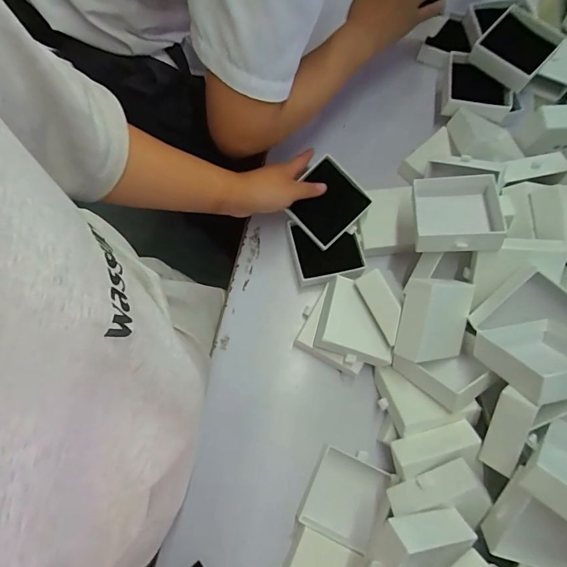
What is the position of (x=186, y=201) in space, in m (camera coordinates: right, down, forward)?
(-0.109, -0.092, 0.444)

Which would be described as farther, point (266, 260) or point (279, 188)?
point (266, 260)

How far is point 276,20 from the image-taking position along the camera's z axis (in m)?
0.350

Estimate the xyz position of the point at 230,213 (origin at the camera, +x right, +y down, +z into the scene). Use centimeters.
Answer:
(-6.3, -8.2, 47.0)

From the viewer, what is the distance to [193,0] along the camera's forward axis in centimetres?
35.1

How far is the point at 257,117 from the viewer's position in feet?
1.379

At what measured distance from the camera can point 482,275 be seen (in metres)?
0.470

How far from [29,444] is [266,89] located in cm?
36.3

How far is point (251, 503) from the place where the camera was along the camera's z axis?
1.661ft

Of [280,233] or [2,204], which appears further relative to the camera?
[280,233]

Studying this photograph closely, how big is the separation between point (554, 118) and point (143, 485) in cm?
64.2

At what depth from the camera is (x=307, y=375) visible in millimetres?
523

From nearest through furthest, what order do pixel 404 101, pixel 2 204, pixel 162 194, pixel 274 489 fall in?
pixel 2 204
pixel 162 194
pixel 274 489
pixel 404 101

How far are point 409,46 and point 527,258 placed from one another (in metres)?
0.461

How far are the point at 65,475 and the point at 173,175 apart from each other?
0.316 metres

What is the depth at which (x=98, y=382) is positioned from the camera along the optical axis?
8.12 inches

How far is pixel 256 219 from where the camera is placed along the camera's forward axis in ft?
1.880

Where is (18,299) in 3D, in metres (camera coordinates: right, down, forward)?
(-0.114, 0.007, 0.168)

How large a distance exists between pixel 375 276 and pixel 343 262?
78mm

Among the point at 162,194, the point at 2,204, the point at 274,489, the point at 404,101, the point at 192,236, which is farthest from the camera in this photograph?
the point at 192,236

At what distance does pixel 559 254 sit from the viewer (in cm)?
43.7

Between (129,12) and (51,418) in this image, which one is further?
(129,12)

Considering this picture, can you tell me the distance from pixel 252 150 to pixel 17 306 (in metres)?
0.350
